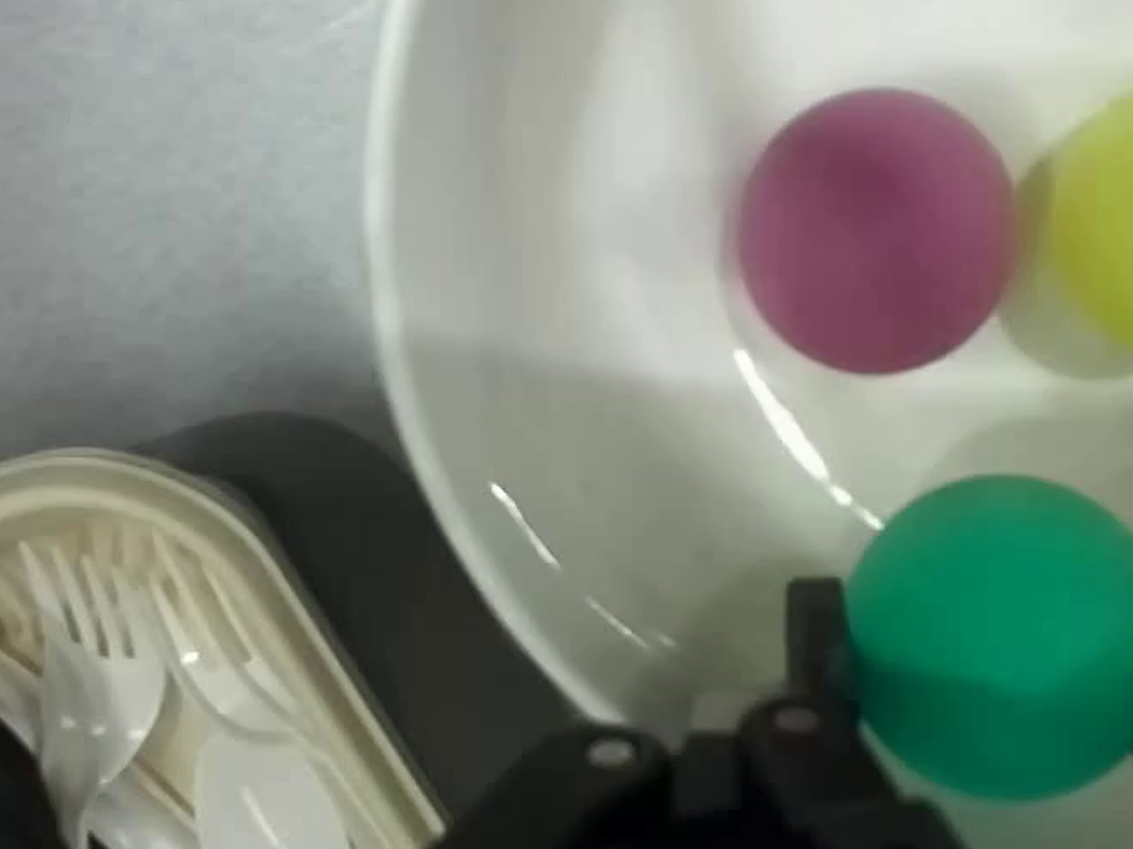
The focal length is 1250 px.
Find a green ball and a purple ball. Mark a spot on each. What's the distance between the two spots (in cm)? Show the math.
Green ball: pixel (1010, 625), depth ≈ 14.3 cm
Purple ball: pixel (873, 235), depth ≈ 18.2 cm
Offset across the image ≈ 5.4 cm
Depth offset = 18.2 - 14.3 = 3.9 cm
Straight-line distance = √(offset across the image² + depth offset²) = √(5.4² + 3.9²) = 6.7 cm
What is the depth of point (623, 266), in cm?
19.9
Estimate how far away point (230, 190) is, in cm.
21.5
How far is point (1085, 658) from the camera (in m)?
0.142
